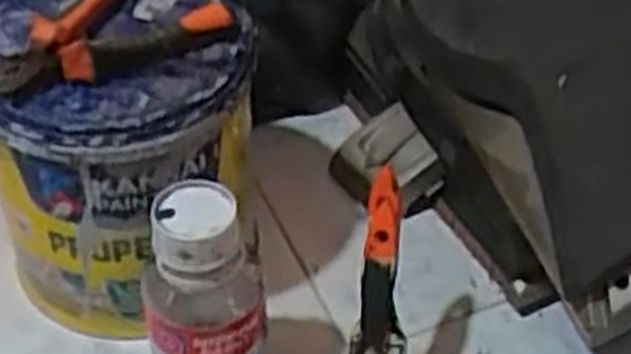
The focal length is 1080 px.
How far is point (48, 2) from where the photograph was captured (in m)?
0.713

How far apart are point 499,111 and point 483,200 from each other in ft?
0.250

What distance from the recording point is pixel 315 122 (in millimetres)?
951

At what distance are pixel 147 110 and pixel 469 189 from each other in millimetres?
265

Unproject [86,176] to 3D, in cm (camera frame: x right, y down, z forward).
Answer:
(-13.7, 0.0, 65.9)

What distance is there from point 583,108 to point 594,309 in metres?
0.123

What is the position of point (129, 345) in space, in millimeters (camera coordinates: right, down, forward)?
(-131, 120, 773)

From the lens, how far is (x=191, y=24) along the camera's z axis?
68.4 cm

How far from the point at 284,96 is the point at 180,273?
342 millimetres

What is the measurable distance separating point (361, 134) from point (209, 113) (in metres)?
0.236

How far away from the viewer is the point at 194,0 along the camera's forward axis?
696 millimetres

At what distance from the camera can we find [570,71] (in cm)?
66.4

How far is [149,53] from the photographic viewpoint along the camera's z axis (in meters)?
0.676

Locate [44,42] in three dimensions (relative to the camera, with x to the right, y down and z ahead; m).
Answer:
(-0.164, -0.081, 0.672)

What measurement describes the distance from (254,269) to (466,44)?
20.1cm

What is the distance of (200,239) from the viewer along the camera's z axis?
608 millimetres

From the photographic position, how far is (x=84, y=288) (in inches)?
29.27

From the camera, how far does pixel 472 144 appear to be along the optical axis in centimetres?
73.4
